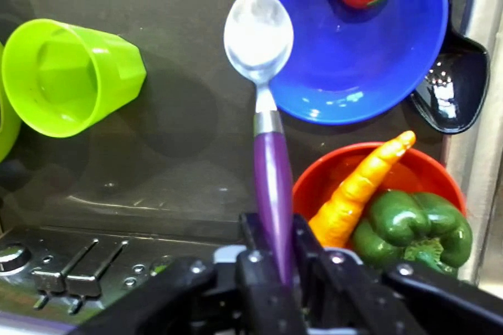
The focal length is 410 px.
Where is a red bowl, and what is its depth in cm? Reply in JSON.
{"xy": [419, 175], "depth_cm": 33.7}
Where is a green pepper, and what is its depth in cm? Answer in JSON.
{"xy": [414, 227], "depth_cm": 29.2}
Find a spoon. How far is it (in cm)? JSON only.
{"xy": [258, 35], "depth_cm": 19.3}
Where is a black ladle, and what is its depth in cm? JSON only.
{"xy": [448, 96], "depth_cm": 30.5}
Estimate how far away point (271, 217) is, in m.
0.16
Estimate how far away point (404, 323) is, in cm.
9.1
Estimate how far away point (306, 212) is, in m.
0.37
